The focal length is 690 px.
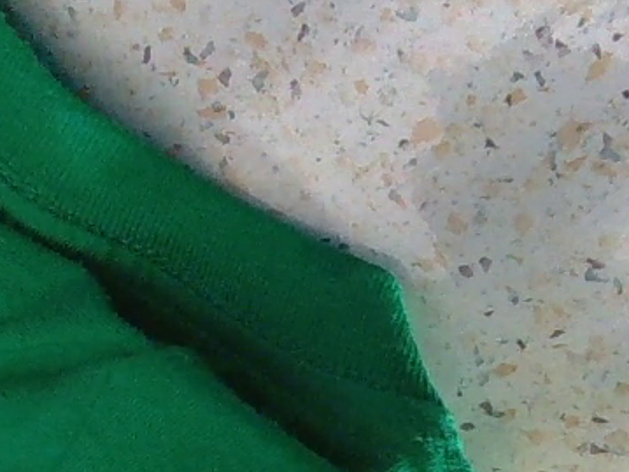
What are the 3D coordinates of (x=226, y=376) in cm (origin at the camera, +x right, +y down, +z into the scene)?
(-1.5, 2.4, 11.8)

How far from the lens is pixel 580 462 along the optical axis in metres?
0.10

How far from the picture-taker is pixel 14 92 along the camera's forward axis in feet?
0.40

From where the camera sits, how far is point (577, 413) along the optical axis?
104 mm

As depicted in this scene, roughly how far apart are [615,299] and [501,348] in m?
0.02

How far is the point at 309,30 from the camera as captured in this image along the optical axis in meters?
0.11

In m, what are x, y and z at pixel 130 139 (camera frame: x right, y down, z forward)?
(-0.029, -0.015, 0.118)

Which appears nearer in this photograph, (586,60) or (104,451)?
(586,60)

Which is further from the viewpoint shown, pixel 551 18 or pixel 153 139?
pixel 153 139

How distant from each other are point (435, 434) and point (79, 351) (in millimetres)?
63

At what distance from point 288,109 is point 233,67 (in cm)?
1.1

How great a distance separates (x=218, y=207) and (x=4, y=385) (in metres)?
0.05

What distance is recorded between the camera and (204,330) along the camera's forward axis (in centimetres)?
11.7

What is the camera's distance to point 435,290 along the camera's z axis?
0.11 meters

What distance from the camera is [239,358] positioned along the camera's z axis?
116mm

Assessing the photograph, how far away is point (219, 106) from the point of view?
11.4 cm

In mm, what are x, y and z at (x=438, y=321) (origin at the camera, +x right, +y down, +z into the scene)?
(20, 14, 108)

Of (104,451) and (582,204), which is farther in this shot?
(104,451)

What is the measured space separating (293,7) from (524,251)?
0.167ft

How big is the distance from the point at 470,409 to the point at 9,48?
3.76 inches

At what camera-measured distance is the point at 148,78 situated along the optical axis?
11.7 centimetres
